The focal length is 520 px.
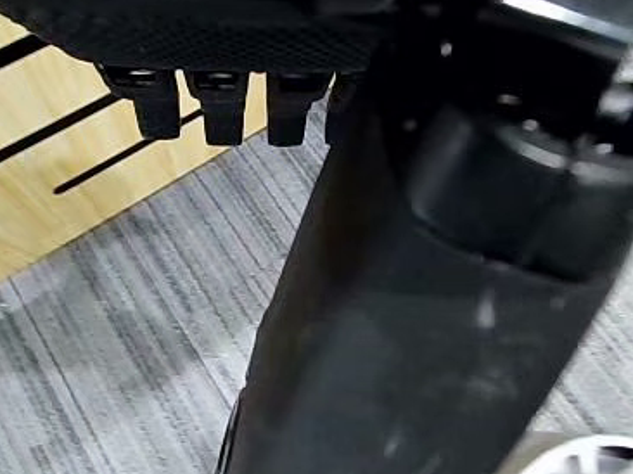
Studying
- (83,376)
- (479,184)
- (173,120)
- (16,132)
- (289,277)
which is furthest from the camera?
(83,376)

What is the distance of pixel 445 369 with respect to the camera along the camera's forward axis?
0.212 feet

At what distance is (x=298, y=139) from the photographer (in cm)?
16.9

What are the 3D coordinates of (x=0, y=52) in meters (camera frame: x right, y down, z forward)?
(-0.194, -0.113, 0.302)

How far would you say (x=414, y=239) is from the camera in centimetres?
5.7

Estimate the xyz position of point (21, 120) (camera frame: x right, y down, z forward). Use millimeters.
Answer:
(-219, -86, 370)

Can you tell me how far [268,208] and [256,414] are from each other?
624mm

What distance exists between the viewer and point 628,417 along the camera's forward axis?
25.71 inches

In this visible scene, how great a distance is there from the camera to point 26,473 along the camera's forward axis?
0.588 metres

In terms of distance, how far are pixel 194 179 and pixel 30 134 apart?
0.313 meters

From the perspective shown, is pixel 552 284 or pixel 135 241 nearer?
pixel 552 284

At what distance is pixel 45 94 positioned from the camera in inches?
14.24

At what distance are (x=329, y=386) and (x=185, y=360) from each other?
23.81 inches

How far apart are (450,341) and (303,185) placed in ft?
2.143

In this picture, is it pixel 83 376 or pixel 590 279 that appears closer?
pixel 590 279

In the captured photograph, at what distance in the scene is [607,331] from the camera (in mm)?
684

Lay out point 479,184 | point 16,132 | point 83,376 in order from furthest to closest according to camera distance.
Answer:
point 83,376
point 16,132
point 479,184

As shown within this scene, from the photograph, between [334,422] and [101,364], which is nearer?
[334,422]

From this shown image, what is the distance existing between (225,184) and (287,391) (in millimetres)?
646

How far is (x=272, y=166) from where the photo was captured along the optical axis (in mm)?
713

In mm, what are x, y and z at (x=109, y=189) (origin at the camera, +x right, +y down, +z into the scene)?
(-230, -53, 566)

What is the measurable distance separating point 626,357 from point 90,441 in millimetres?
639

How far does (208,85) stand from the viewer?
0.410ft
